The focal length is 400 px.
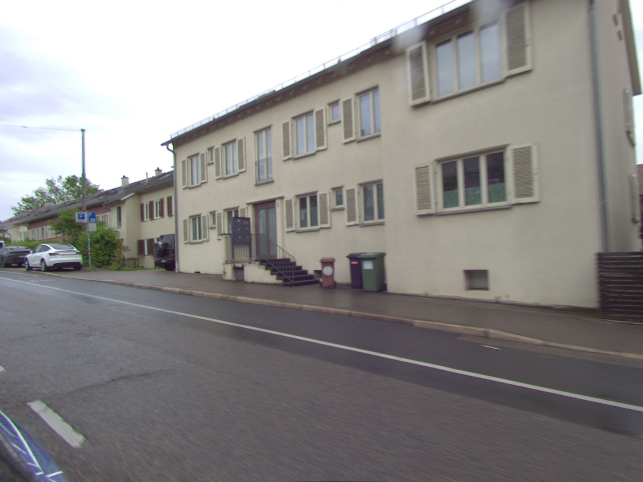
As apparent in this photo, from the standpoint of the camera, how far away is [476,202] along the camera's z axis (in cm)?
897

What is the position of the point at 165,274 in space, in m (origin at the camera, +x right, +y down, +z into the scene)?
(-8.25, 1.72, 21.65)

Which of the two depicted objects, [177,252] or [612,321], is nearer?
[612,321]

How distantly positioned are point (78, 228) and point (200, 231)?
15.2m

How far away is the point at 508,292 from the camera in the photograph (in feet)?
27.5

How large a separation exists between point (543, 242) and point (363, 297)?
14.9 ft

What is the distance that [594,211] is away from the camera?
728 cm

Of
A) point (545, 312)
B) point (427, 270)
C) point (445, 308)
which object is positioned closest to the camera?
point (545, 312)

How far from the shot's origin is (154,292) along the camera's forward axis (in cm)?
1415

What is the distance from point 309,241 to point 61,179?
7673 cm

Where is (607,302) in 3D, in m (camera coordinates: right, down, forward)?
(5.14, 1.07, 6.98)

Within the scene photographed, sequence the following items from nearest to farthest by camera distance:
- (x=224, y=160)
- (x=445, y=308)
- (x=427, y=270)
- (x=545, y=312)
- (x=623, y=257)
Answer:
(x=623, y=257) < (x=545, y=312) < (x=445, y=308) < (x=427, y=270) < (x=224, y=160)

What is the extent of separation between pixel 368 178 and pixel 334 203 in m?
1.60

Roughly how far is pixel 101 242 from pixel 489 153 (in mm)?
25800

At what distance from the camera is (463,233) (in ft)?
29.7

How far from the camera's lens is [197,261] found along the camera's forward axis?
63.3ft

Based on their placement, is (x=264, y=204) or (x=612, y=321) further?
(x=264, y=204)

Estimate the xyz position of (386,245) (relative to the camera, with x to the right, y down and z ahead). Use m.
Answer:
(1.72, 0.12, 10.49)

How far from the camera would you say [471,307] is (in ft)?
28.5

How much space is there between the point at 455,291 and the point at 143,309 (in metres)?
7.77

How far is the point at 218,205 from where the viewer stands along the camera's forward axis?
713 inches

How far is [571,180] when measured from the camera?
7.55 metres

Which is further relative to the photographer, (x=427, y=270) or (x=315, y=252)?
(x=315, y=252)
